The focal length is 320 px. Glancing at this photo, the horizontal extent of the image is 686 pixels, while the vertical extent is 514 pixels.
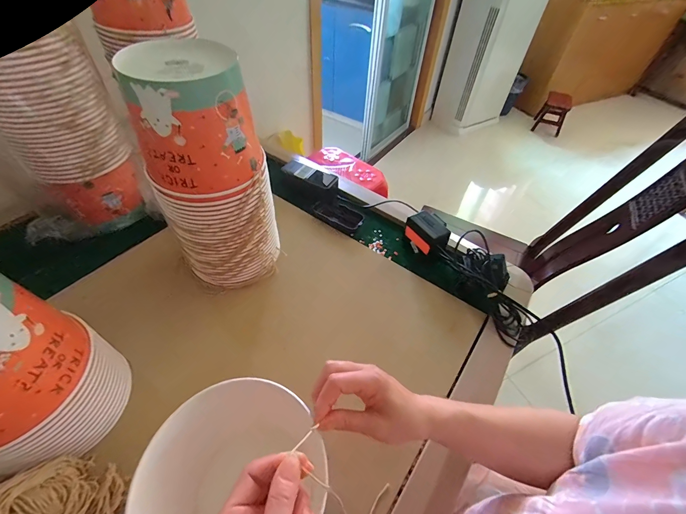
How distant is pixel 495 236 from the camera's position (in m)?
1.14

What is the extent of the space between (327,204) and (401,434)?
1.610 ft

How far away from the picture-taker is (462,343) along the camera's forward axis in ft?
1.81

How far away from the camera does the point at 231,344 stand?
606 millimetres

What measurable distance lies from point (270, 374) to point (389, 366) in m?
0.23

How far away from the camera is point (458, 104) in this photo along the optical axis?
2542 millimetres

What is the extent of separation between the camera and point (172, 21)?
0.53 m

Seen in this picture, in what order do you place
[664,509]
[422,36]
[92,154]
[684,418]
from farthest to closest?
[422,36], [92,154], [684,418], [664,509]

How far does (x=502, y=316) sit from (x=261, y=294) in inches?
17.30

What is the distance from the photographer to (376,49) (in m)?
1.84

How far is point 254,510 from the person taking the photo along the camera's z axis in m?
0.22

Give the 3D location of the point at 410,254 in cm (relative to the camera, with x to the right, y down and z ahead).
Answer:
(13.4, -0.4, 62.8)

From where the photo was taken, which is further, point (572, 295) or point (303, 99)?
point (303, 99)

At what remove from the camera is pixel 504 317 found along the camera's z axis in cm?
52.3

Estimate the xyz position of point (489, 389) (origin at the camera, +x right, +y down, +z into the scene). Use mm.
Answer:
(242, 219, 521)

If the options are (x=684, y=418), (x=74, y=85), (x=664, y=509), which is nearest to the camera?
(x=664, y=509)

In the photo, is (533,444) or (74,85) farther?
(74,85)

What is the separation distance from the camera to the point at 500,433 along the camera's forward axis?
32.9 centimetres

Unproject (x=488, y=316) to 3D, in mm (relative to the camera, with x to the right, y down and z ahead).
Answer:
(245, 100, 531)

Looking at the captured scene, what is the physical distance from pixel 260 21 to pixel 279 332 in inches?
44.97

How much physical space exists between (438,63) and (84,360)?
9.242 feet

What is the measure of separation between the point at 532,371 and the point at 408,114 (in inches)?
76.21

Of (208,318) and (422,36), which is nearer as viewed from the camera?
(208,318)
